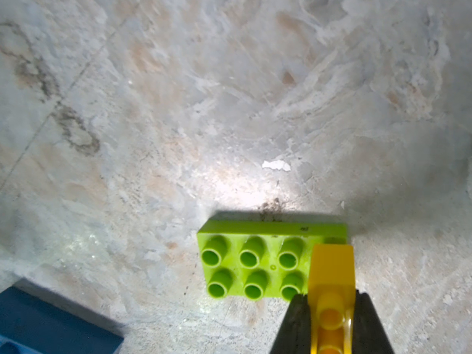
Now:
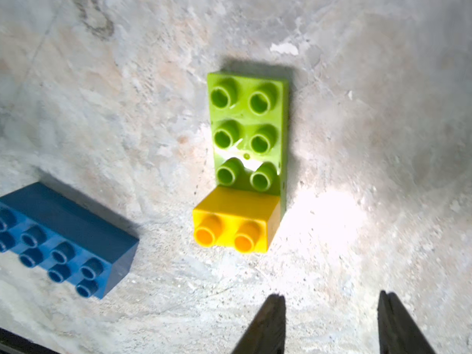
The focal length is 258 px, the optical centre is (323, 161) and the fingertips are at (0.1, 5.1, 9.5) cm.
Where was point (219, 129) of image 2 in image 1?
[207, 248]
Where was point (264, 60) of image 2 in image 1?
[257, 175]
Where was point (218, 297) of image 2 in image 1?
out of view
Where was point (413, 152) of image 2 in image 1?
[405, 253]
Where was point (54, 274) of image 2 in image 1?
out of view
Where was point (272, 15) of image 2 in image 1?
[264, 136]
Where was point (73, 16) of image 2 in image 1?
[56, 134]
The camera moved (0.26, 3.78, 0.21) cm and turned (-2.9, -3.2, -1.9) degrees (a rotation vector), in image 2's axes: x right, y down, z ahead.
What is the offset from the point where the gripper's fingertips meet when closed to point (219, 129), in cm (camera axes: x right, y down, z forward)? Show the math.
Same point in image 1: (207, 248)
Lens distortion: small
With the camera's turn undone = (207, 248) rotated by (2.9, 3.2, 1.9) degrees = (223, 228)
Parallax in y = 228 − 129 = 99 px
Pixels from centre = 228 − 161 = 67 px
Depth = (focal length × move down − pixels from centre × move ahead) ÷ parallax = (258 × 3.78 − 67 × 0.21) ÷ 99 = (975.24 − 14.07) ÷ 99 = 961.17 ÷ 99 = 9.7 cm
Right of the camera = (x − centre x) × depth ÷ focal length = (219 − 323) × 9.7 ÷ 258 = -3.9 cm
Down from the camera = (y − centre y) × depth ÷ focal length = (129 − 161) × 9.7 ÷ 258 = -1.2 cm
Offset = (right, down, depth) − fingertips = (-3.9, -1.2, 9.7) − (0.1, 5.1, 9.5) = (-4.0, -6.3, 0.2) cm
Between the fingers? no
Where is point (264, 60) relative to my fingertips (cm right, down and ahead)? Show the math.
Same point in image 1: (257, 175)
Lens distortion: small
With the camera's turn undone = (257, 175) rotated by (2.9, 3.2, 1.9) degrees = (272, 160)
Parallax in y = 160 − 60 = 100 px
Pixels from centre = 160 − 161 = -1 px
Depth = (focal length × move down − pixels from centre × move ahead) ÷ parallax = (258 × 3.78 − (-1) × 0.21) ÷ 100 = (975.24 − (-0.21)) ÷ 100 = 975.45 ÷ 100 = 9.8 cm
Right of the camera ≈ -2.2 cm
Down from the camera ≈ -3.6 cm
Offset = (right, down, depth) − fingertips = (-2.2, -3.6, 9.8) − (0.1, 5.1, 9.5) = (-2.3, -8.7, 0.3) cm
Between the fingers? no
